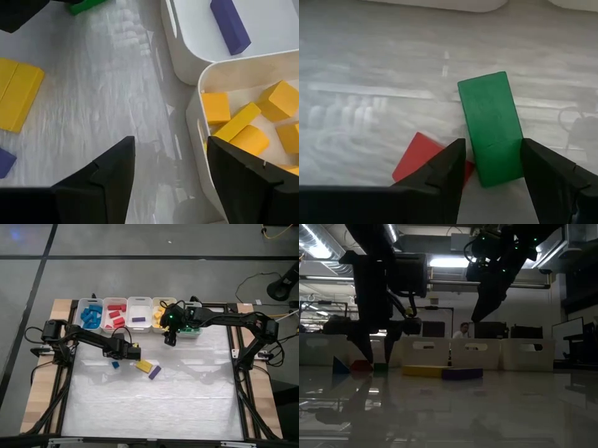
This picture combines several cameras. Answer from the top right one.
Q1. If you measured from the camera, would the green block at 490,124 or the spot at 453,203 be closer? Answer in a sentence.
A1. Between the green block at 490,124 and the spot at 453,203, the one closer to the camera is the spot at 453,203.

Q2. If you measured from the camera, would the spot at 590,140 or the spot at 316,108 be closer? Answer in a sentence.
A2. Between the spot at 590,140 and the spot at 316,108, the one closer to the camera is the spot at 590,140.

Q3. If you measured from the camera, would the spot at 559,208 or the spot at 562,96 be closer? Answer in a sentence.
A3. Between the spot at 559,208 and the spot at 562,96, the one closer to the camera is the spot at 559,208.

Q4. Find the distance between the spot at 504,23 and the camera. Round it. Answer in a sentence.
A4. The depth of the spot at 504,23 is 0.13 m.

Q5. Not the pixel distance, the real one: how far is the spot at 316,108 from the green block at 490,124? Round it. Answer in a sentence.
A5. A string stretched from the spot at 316,108 to the green block at 490,124 would measure 0.11 m.

